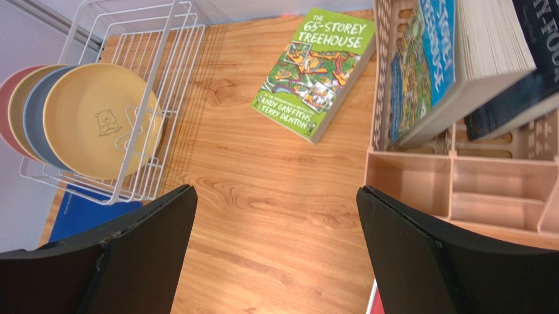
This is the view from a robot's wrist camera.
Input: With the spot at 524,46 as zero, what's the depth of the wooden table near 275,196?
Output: around 25.4 cm
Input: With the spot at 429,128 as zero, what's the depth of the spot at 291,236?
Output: around 12.8 cm
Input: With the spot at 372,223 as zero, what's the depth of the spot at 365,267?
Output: around 24.4 cm
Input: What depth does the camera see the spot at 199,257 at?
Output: around 47.9 cm
